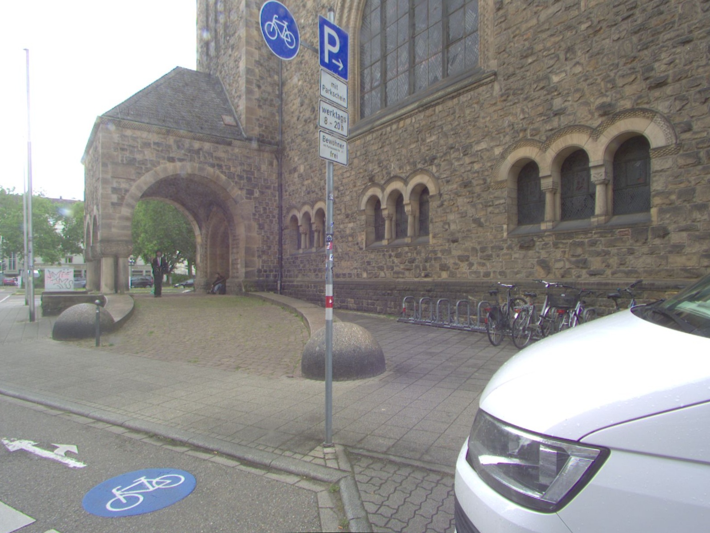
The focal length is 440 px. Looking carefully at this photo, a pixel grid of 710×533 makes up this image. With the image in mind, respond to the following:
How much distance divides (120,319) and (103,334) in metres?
0.95

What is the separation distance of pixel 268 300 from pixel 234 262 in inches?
163

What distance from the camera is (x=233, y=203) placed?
18.5 meters

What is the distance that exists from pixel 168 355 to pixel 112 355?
1.09 meters

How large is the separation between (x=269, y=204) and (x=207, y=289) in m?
6.29

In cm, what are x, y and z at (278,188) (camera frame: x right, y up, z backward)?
(-345, 334, -1924)

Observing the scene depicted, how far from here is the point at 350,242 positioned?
15.2m

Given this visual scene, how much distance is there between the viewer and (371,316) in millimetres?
13390

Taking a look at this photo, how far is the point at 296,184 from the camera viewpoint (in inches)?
722

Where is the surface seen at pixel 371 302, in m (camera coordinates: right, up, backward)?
(0.52, -1.12, -14.04)

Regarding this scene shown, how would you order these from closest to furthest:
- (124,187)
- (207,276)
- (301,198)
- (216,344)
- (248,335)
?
(216,344) → (248,335) → (124,187) → (301,198) → (207,276)

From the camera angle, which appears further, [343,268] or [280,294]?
[280,294]

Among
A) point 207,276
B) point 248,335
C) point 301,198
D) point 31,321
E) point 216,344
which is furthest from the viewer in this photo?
point 207,276

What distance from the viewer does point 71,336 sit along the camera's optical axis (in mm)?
9422

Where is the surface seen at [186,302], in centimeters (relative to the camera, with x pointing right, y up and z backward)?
(-605, -124, -1534)

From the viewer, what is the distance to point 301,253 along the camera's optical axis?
17909 millimetres

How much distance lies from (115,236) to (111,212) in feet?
2.80

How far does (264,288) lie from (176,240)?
6143cm

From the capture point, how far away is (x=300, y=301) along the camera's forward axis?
14.6m

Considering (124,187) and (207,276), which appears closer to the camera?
(124,187)

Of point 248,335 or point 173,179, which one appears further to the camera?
point 173,179

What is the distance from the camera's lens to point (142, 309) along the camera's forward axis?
13.2 meters

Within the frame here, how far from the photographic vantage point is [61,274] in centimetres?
3506
